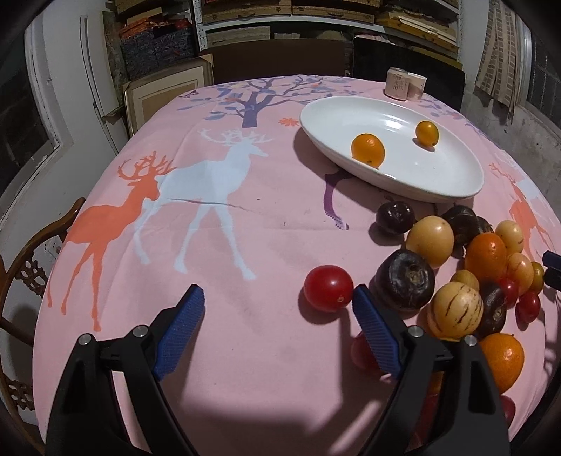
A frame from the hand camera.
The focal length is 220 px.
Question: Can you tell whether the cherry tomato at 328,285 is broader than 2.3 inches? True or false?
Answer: false

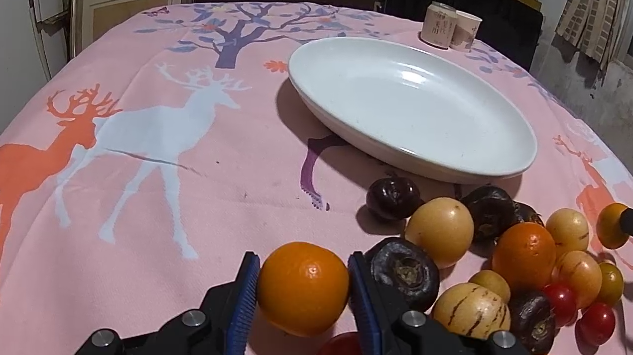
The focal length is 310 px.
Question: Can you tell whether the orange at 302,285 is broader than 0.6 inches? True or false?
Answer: true

